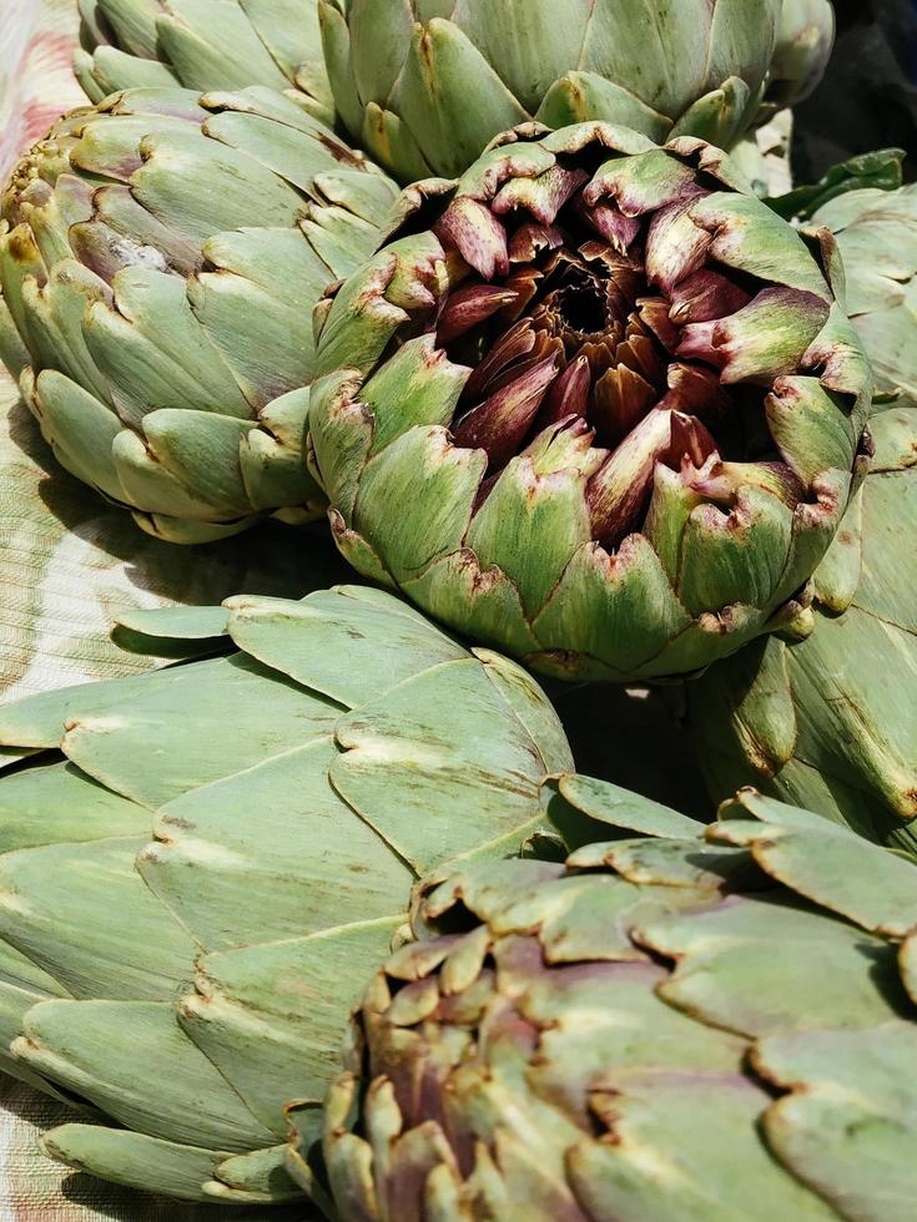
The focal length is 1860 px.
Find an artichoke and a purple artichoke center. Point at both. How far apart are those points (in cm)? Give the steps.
Artichoke: pixel (594, 403), depth ≈ 33.3 cm
Purple artichoke center: pixel (604, 347), depth ≈ 33.1 cm
Difference across the image ≈ 1.0 cm
Depth difference = 33.3 − 33.1 = 0.2 cm
Distance = √(difference across the image² + depth difference²) = √(1.0² + 0.2²) = 1.0 cm
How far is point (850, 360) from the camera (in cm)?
32.4
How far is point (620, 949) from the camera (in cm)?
27.1
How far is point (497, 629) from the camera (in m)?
0.338
